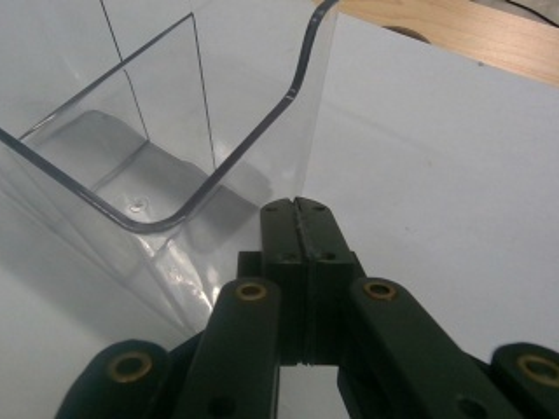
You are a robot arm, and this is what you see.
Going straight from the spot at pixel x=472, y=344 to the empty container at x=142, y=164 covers 0.155 m.
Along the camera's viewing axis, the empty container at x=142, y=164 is 0.176 m out.
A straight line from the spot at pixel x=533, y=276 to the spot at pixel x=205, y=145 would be 0.152 m long.
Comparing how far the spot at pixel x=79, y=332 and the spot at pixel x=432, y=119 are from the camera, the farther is the spot at pixel x=432, y=119.
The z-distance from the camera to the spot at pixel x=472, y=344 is 0.141 m.
